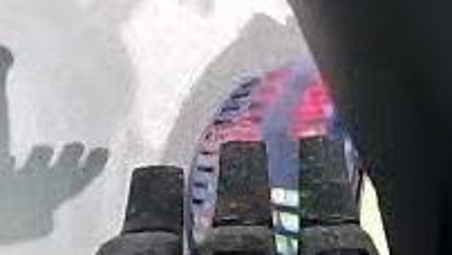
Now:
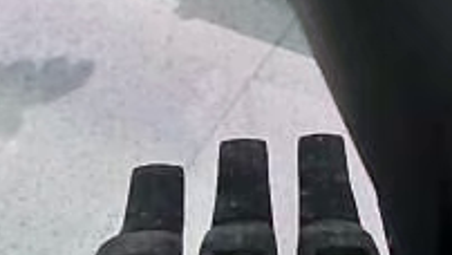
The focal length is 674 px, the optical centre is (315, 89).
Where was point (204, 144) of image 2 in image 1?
out of view
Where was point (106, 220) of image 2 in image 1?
out of view
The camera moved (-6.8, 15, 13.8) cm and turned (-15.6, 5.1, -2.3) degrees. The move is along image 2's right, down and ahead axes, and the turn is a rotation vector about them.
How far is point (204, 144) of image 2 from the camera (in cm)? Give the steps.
Same point in image 1: out of view, so can't triangulate
Depth by eye ≈ 61.5 cm
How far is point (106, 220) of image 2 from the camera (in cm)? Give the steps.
Same point in image 1: out of view, so can't triangulate
Depth by eye ≈ 57.3 cm
